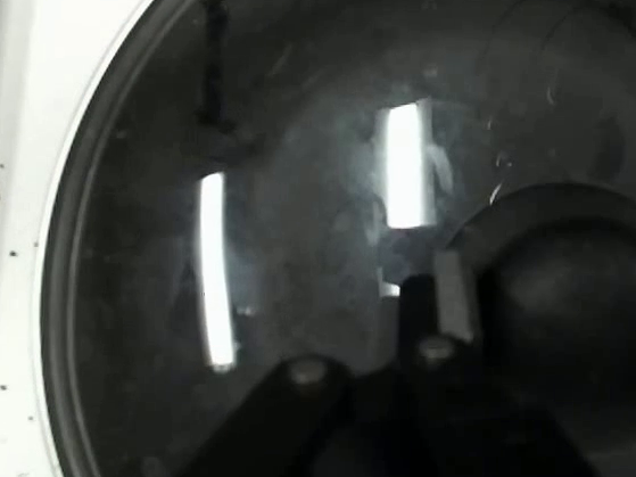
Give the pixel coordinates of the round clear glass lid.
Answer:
[497, 87]

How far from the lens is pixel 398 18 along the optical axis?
0.719 ft

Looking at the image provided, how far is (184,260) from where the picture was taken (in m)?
0.226

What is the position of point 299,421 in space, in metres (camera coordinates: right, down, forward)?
(-0.002, 0.023, 0.109)

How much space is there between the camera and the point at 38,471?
0.352 metres

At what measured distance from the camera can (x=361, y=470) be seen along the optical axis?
0.117m

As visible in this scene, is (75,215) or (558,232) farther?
(75,215)

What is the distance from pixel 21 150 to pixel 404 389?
269 millimetres

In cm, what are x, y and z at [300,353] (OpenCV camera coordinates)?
(-0.4, 2.9, 21.8)

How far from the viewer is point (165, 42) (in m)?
0.224

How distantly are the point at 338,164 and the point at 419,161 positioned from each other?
0.069ft

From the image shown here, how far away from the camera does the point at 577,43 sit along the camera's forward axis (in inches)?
8.33

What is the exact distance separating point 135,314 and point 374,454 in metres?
0.123

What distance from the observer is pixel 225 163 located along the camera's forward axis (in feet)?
0.738

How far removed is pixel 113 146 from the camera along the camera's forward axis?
22.6cm

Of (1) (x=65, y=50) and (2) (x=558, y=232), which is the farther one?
(1) (x=65, y=50)

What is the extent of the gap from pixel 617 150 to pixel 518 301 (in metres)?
0.071

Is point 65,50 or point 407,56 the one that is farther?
point 65,50
